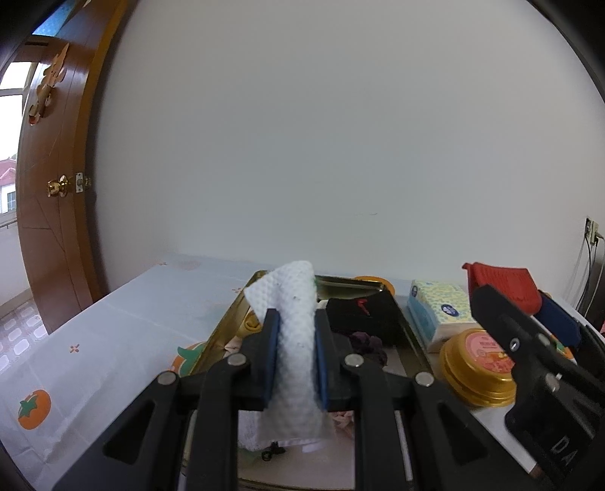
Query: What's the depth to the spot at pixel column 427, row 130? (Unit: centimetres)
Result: ~35.6 cm
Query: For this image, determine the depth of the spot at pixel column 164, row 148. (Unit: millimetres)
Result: ~454 mm
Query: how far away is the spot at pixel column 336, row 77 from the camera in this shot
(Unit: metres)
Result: ~0.352 m
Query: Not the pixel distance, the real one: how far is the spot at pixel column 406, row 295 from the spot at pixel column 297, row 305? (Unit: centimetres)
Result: ~35.9 cm
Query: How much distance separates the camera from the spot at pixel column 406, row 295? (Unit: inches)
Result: ~15.7 in
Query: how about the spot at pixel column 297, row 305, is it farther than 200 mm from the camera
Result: nope
